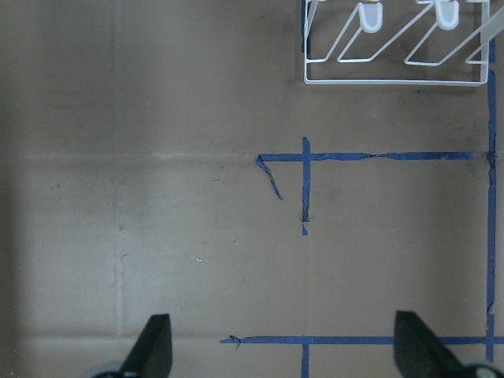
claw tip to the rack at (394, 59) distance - 0.419 m
